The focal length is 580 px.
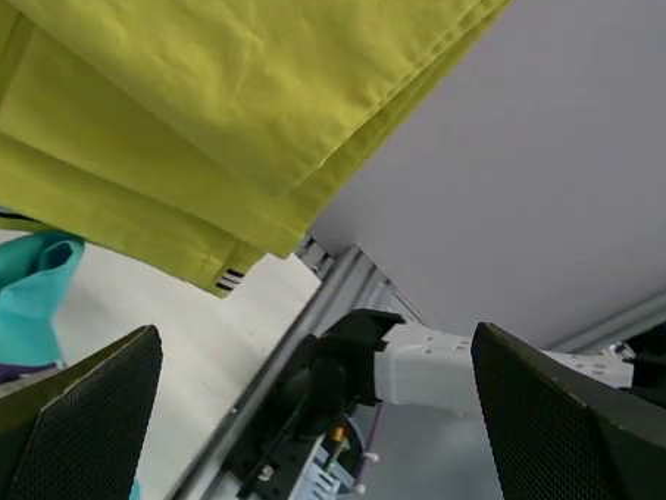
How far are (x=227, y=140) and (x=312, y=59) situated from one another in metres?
0.06

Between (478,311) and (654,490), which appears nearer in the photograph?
(654,490)

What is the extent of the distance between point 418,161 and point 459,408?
37.1cm

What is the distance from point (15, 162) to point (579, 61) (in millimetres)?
572

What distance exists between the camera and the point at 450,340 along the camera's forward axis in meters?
0.49

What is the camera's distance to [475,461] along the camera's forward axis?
756mm

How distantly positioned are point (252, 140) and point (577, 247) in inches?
22.67

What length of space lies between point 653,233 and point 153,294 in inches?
23.05

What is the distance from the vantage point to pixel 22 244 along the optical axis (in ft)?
1.15

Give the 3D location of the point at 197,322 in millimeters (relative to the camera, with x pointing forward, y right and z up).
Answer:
(577, -137, -74)

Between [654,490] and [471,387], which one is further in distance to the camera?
[471,387]

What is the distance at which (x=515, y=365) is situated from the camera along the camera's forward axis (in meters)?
0.12

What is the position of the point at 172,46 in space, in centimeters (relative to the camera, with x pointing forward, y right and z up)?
(26.4, -7.3, 9.3)

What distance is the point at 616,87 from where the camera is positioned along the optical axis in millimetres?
639

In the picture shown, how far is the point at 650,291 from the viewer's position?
2.415ft

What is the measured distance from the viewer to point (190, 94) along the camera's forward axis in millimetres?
271

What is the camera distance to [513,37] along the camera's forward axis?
2.120ft

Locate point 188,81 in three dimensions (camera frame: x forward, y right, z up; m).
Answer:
(0.269, -0.067, 0.079)

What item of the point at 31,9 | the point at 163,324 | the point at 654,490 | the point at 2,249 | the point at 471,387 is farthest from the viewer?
the point at 163,324

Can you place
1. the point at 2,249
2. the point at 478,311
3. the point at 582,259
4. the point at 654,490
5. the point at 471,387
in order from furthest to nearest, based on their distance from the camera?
the point at 478,311 → the point at 582,259 → the point at 471,387 → the point at 2,249 → the point at 654,490

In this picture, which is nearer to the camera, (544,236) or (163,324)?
(163,324)

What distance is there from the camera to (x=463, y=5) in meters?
0.27

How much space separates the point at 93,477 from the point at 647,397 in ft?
1.24
